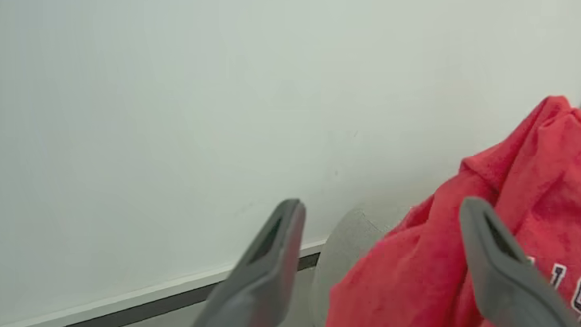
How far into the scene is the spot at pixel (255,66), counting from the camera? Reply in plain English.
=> The spot at pixel (255,66) lies at roughly 66.9 centimetres from the camera.
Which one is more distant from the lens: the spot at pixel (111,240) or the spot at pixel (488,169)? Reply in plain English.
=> Of the spot at pixel (111,240) and the spot at pixel (488,169), the more distant from the viewpoint is the spot at pixel (111,240).
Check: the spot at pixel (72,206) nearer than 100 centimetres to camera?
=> Yes.
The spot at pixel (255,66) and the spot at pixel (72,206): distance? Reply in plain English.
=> The 3D distance between the spot at pixel (255,66) and the spot at pixel (72,206) comes to 34.3 centimetres.
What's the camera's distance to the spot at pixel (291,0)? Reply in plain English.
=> The z-distance from the camera to the spot at pixel (291,0) is 65.0 centimetres.
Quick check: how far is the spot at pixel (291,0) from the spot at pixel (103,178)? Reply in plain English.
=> Measured point to point, the spot at pixel (291,0) and the spot at pixel (103,178) are 39.8 centimetres apart.
